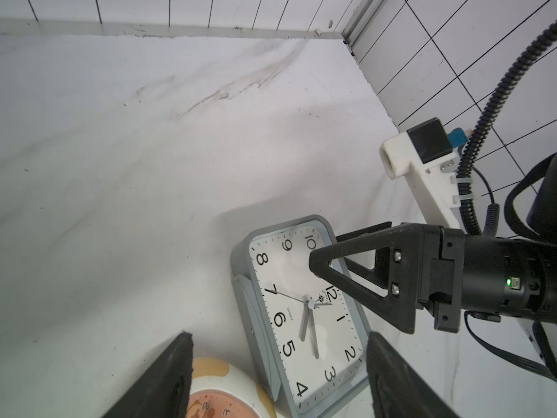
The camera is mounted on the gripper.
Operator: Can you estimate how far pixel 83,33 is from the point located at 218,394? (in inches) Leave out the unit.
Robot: 13
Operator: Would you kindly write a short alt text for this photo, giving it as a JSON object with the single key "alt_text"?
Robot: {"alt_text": "A robot gripper beside a square clock on a pale marbled surface, with white tiles in the background."}
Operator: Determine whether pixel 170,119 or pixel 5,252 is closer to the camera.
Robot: pixel 5,252
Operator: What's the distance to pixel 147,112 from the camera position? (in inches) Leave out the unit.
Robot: 9
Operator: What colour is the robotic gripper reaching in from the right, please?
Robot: The gripper reaching in from the right is black.
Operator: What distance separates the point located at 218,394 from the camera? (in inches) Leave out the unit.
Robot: 6
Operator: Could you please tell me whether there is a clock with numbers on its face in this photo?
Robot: Yes, there is a clock with numbers on its face.
